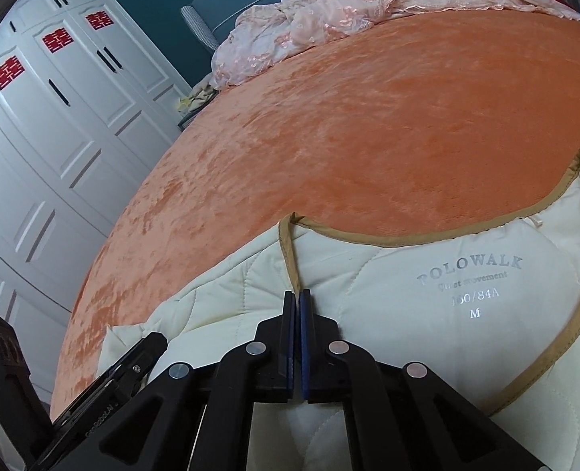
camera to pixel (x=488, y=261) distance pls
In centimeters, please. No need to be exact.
7 cm or so.
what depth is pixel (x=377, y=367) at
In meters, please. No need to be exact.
Approximately 0.06 m.
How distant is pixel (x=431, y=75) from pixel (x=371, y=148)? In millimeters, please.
Estimated: 138 mm.
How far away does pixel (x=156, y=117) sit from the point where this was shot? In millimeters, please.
Estimated at 1276 mm.
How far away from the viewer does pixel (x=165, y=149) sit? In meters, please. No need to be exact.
Depth: 1.33 m.
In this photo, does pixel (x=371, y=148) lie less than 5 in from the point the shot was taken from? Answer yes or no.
no
